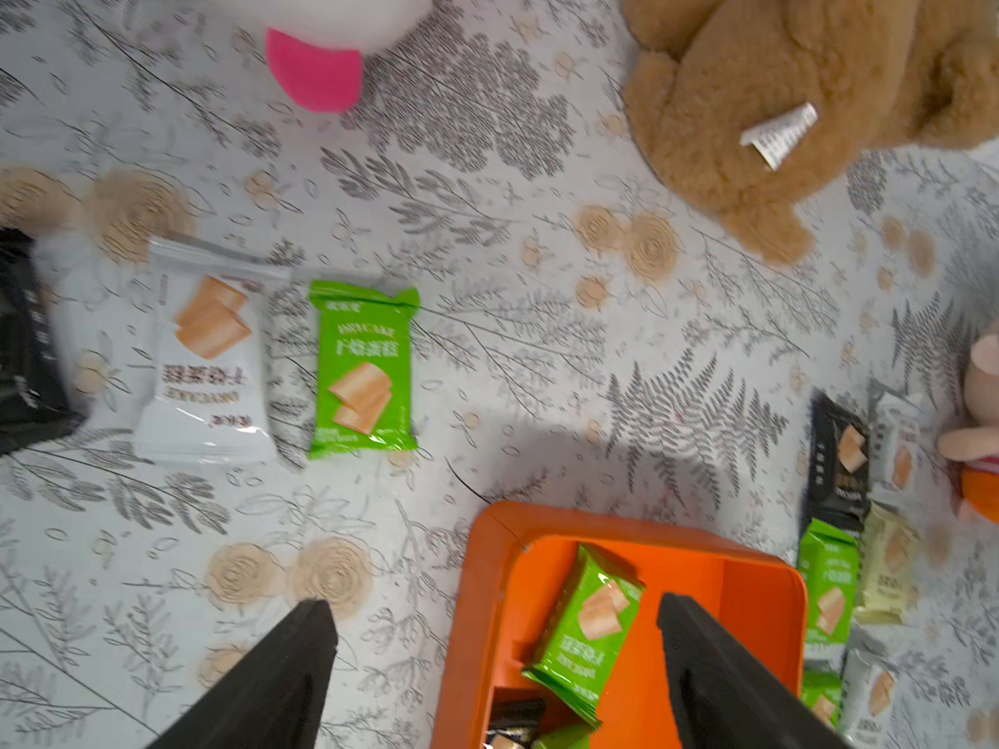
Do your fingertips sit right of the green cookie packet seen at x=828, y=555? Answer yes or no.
no
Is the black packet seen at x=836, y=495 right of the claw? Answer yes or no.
yes
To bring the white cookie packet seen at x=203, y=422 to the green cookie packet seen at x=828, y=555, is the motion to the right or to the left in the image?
right
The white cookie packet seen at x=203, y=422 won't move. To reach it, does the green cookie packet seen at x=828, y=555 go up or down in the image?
up
